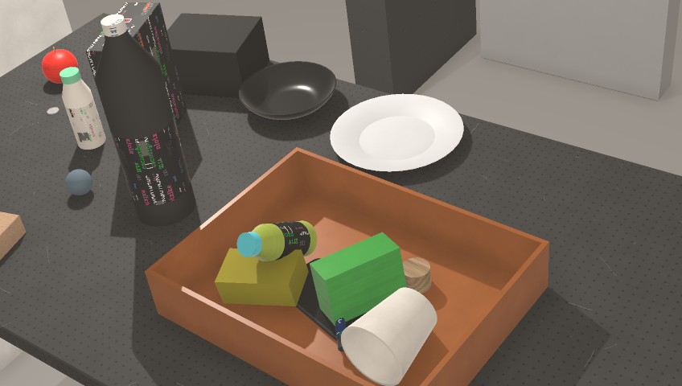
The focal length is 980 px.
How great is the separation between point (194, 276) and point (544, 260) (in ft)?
1.491

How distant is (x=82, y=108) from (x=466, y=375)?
77.6 centimetres

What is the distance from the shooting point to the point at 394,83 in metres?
2.795

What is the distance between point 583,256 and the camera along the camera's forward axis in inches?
49.91

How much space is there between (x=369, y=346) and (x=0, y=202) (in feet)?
2.214

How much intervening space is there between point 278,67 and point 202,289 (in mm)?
508

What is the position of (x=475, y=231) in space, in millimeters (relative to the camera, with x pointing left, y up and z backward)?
(-171, -49, -1250)

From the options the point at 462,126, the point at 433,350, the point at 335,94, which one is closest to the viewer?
the point at 433,350

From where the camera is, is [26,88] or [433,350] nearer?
[433,350]

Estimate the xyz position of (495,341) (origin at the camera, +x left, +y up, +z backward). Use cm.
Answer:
(-18.0, -17.3, -114.9)

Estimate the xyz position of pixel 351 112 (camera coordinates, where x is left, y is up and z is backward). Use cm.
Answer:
(-1.7, 12.7, -156.1)

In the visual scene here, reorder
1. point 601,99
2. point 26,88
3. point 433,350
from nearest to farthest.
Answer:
1. point 433,350
2. point 26,88
3. point 601,99

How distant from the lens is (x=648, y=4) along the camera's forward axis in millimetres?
2582

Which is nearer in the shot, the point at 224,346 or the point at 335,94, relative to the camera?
the point at 224,346

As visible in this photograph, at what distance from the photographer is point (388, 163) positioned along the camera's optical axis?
1.453 metres

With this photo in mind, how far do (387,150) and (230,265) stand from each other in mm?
349

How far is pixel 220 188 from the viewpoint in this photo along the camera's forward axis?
1.469 meters

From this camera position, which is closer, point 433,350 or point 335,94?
point 433,350

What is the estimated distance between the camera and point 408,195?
50.92 inches

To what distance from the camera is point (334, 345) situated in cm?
119.2

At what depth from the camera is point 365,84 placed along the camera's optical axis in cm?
285.4

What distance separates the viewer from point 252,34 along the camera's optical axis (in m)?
1.663

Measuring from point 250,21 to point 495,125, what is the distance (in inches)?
18.34
